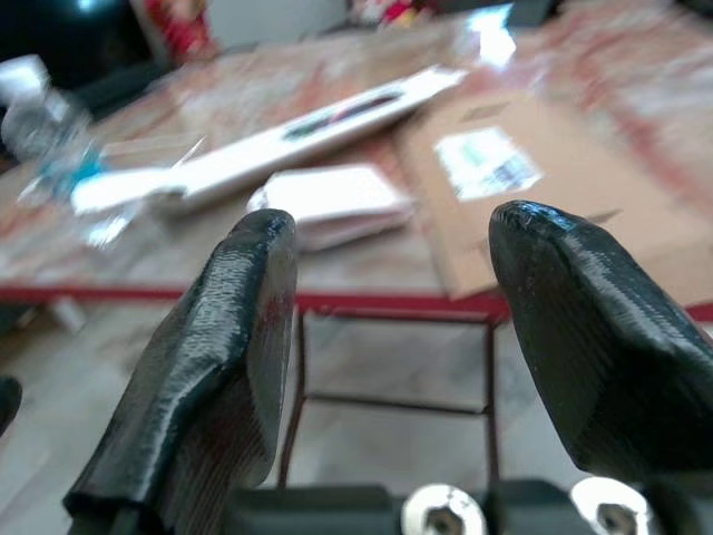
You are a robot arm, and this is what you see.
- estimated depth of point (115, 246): 34.0 cm
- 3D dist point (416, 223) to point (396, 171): 7.3 cm
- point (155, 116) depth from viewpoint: 71.7 cm
